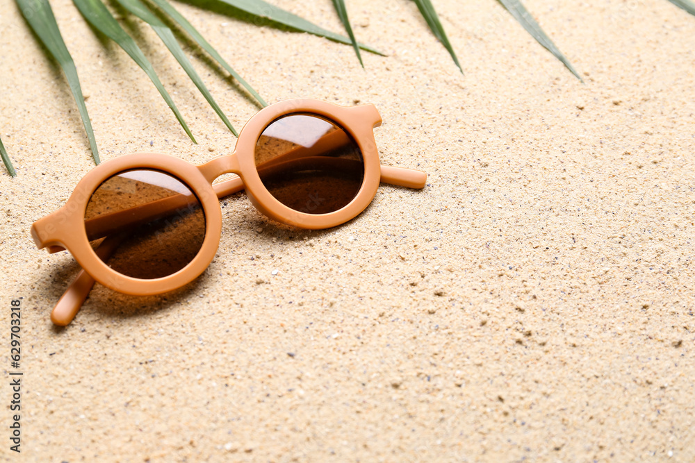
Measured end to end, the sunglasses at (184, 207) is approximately 5.2 in.
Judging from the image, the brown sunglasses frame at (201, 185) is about 6.0 in long.
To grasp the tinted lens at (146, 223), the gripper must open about 1.8 in.
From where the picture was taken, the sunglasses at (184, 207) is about 9.9 in away.
